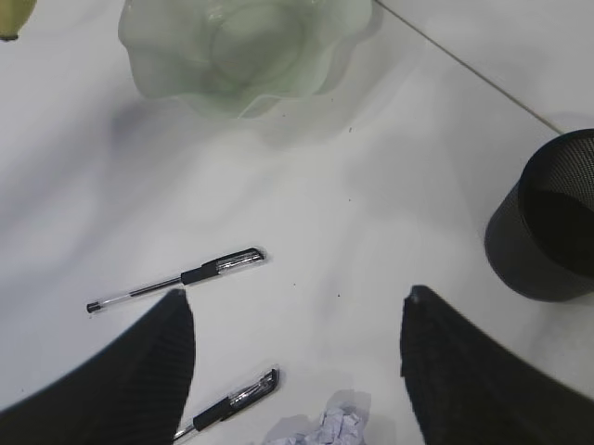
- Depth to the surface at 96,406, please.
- 6.9 centimeters
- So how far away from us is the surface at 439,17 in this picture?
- 41.6 centimeters
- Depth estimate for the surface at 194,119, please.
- 42.8 centimeters
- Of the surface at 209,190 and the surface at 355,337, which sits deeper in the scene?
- the surface at 209,190
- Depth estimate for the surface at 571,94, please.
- 36.9 centimeters
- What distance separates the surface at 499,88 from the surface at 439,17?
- 9.0 centimeters
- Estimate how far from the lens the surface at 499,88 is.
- 38.2 centimeters
